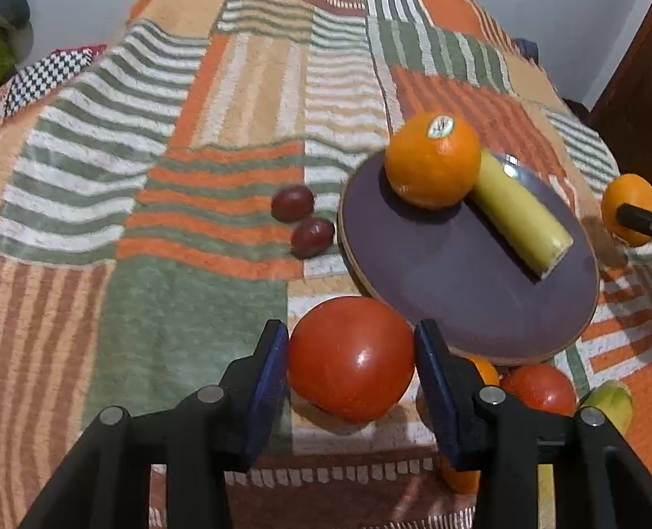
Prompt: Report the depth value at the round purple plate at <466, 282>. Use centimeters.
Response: 20.5 cm

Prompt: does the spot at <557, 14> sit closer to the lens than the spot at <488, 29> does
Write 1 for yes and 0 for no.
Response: 0

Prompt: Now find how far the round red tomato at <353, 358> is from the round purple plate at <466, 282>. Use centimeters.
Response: 12.8 cm

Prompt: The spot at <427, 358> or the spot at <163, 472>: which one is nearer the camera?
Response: The spot at <427, 358>

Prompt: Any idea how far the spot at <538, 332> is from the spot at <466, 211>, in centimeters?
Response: 10.4 cm

